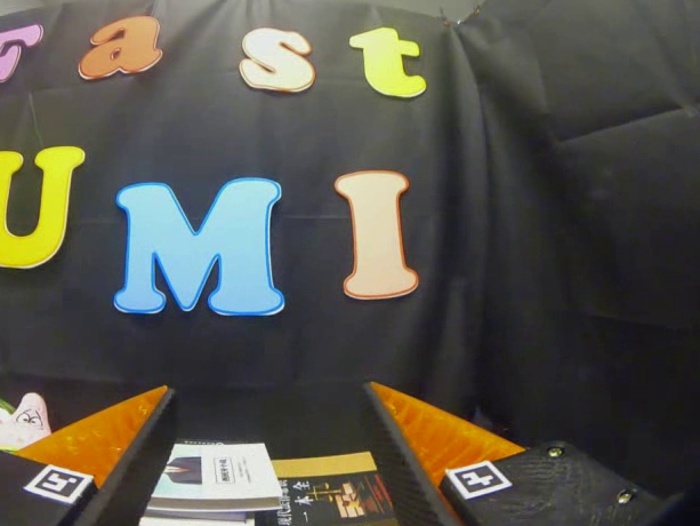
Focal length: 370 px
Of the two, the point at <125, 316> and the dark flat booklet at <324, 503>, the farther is the point at <125, 316>.
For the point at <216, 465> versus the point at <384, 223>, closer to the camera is the point at <216, 465>.
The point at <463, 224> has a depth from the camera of 34.1 inches.
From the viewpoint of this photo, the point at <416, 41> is 34.2 inches away.
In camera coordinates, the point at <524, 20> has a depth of 25.8 inches.
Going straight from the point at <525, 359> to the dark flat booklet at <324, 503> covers 20.5 inches.
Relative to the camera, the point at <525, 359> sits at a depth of 29.0 inches.
